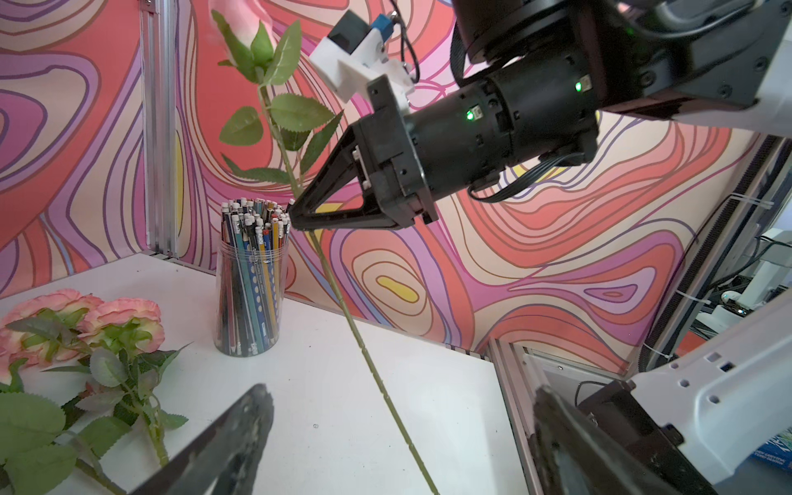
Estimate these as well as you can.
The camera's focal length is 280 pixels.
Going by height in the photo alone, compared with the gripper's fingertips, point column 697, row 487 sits lower.
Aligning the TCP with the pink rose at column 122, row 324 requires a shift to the left.
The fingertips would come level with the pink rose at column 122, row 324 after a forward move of 17.7cm.
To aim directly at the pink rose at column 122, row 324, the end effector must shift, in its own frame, down.
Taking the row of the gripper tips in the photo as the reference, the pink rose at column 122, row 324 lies above it.
